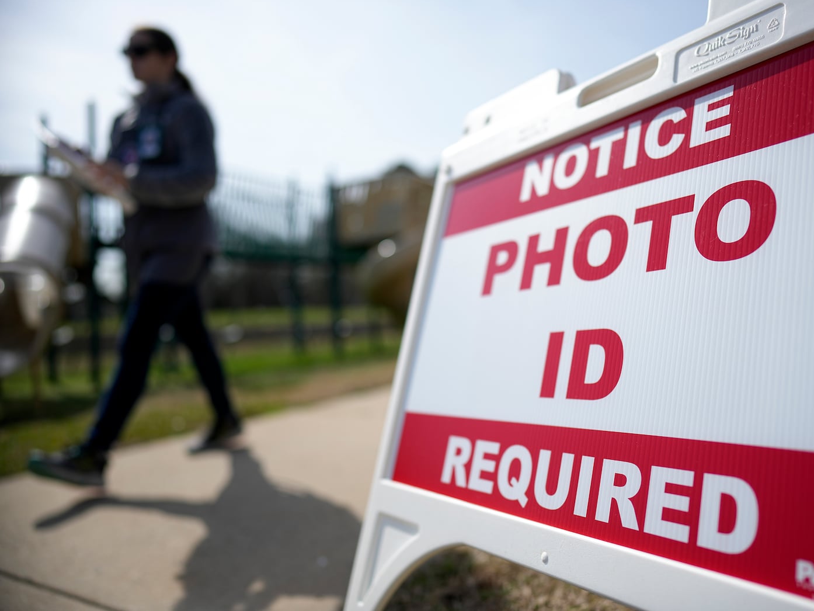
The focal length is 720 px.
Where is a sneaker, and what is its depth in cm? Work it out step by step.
Pixel: (70, 465)
Endpoints: (29, 462), (103, 469)
Apparent size = √((103 − 29)² + (469 − 462)²) = 74 px
Real size ≈ 24.2 cm
Depth = focal length × real size ÷ apparent size = 720 × 24.2 ÷ 74 = 235.5 cm
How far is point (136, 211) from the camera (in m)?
2.63
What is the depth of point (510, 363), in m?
1.51
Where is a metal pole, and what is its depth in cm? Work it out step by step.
Pixel: (93, 264)
Endpoints: (93, 101), (96, 391)
Apparent size = √((96 − 93)² + (391 − 101)²) = 290 px
Real size ≈ 198.7 cm
Depth = focal length × real size ÷ apparent size = 720 × 198.7 ÷ 290 = 493.3 cm
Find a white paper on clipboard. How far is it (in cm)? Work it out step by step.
Pixel: (84, 169)
Endpoints: (37, 129), (135, 212)
Apparent size = √((135 − 37)² + (212 − 129)²) = 128 px
Real size ≈ 41.8 cm
Depth = focal length × real size ÷ apparent size = 720 × 41.8 ÷ 128 = 235.1 cm
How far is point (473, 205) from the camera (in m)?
1.71
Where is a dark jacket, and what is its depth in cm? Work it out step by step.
Pixel: (167, 184)
Endpoints: (163, 87), (171, 283)
Apparent size = √((171 − 163)² + (283 − 87)²) = 196 px
Real size ≈ 71.1 cm
Depth = focal length × real size ÷ apparent size = 720 × 71.1 ÷ 196 = 261.2 cm
